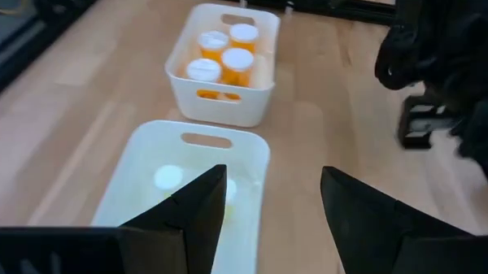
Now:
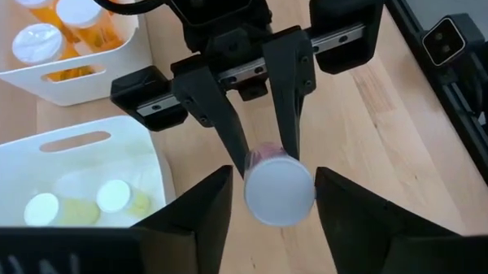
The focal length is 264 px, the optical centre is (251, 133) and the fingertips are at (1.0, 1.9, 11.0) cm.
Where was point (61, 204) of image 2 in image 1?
[183, 178]
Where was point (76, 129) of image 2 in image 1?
[213, 130]
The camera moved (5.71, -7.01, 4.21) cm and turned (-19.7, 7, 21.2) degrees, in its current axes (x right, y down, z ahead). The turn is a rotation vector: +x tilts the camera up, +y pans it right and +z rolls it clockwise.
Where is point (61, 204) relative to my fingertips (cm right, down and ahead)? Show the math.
In image 1: (183, 178)
Lens distortion: small
With the camera's turn undone = (183, 178) rotated by (19.7, -7, -21.2) degrees = (154, 117)
Shift in x = 154 - 61 = 93 px
Pixels from centre = 154 - 251 = -97 px
Depth = (focal length · move right - pixels from centre · move ahead) / shift = (264 · 5.71 - (-97) · 4.21) / 93 = (1507.44 - (-408.37)) / 93 = 1915.81 / 93 = 20.6 cm
Right of the camera ≈ -15.0 cm
Down from the camera ≈ 5.6 cm
Offset = (right, down, depth) - fingertips = (-15.0, 5.6, 20.6) - (1.0, 1.9, 11.0) = (-16.0, 3.7, 9.6) cm
Is that point where the fingertips would close? no
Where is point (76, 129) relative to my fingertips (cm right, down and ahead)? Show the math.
In image 1: (213, 130)
Lens distortion: small
With the camera's turn undone = (213, 130) rotated by (19.7, -7, -21.2) degrees = (161, 58)
Shift in x = 161 - 76 = 85 px
Pixels from centre = 161 - 251 = -90 px
Depth = (focal length · move right - pixels from centre · move ahead) / shift = (264 · 5.71 - (-90) · 4.21) / 85 = (1507.44 - (-378.9)) / 85 = 1886.34 / 85 = 22.2 cm
Right of the camera = (x - centre x) · depth / focal length = (76 - 251) · 22.2 / 264 = -14.7 cm
Down from the camera = (y - centre y) · depth / focal length = (129 - 133) · 22.2 / 264 = -0.3 cm
Offset = (right, down, depth) - fingertips = (-14.7, -0.3, 22.2) - (1.0, 1.9, 11.0) = (-15.7, -2.2, 11.2) cm
Is that point where the fingertips would close? no
